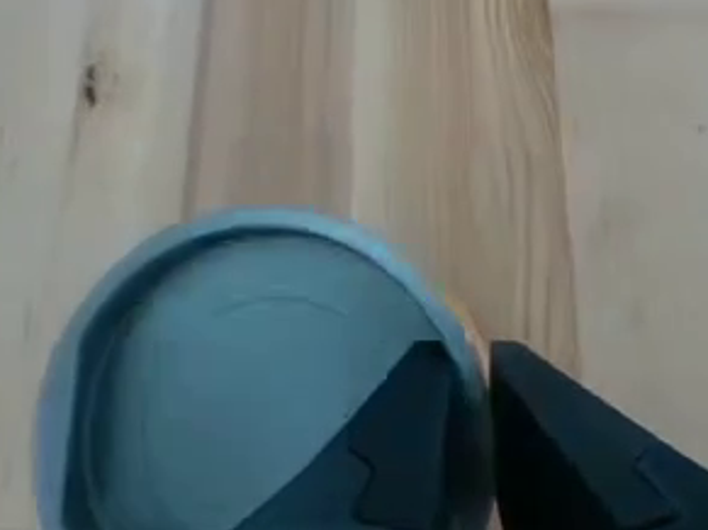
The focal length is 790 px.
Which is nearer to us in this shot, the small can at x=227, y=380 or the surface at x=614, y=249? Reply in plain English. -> Of the small can at x=227, y=380 and the surface at x=614, y=249, the one in front from the camera's view is the small can at x=227, y=380.
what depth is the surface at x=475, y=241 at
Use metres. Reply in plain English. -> Measured from the camera, the surface at x=475, y=241 is 0.158 meters away.
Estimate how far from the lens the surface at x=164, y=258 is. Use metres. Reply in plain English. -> From where the picture was taken, the surface at x=164, y=258 is about 0.119 meters away.
